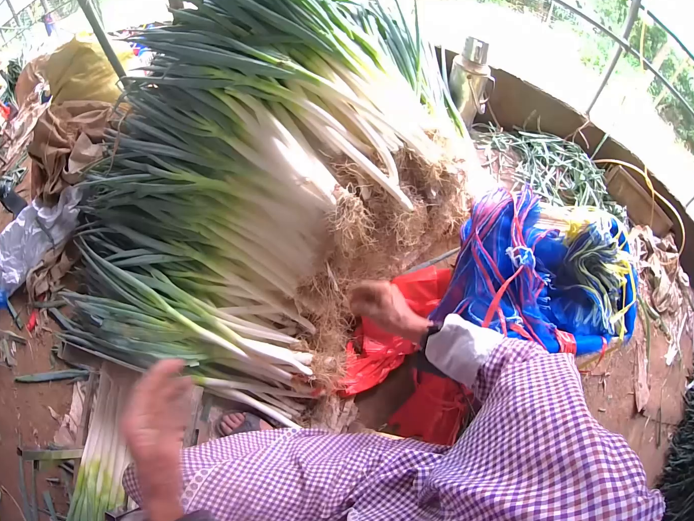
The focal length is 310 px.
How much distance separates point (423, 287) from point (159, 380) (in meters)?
0.729

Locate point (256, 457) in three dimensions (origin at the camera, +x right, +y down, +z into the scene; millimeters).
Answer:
(-123, 291, 374)

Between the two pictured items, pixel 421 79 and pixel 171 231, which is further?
pixel 421 79

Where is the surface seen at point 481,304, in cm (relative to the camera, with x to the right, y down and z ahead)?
(29.6, 9.5, 63.0)

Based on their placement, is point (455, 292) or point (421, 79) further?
point (421, 79)

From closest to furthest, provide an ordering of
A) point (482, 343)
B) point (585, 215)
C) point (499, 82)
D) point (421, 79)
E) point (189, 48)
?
point (482, 343), point (189, 48), point (585, 215), point (421, 79), point (499, 82)

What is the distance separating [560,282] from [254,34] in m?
1.120

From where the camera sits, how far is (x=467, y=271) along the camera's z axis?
27.47 inches

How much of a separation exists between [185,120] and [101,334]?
0.696m

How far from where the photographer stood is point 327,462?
0.396 meters

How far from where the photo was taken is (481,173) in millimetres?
1108

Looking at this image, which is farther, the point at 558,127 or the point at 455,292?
the point at 558,127

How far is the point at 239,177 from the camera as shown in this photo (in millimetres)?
713

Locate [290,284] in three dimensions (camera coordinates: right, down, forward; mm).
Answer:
(-137, 57, 741)

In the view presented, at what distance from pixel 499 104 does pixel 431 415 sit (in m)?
1.260

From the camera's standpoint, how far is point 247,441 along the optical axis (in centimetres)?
47.5

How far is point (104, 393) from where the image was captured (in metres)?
0.539

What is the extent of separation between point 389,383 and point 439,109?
34.79 inches

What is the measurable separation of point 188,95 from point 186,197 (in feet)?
1.014

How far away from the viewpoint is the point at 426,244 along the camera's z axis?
1.005 metres

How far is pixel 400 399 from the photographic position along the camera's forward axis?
2.636ft

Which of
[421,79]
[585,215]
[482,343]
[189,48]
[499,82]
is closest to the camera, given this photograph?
[482,343]

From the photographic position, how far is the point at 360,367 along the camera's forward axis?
81.8 centimetres
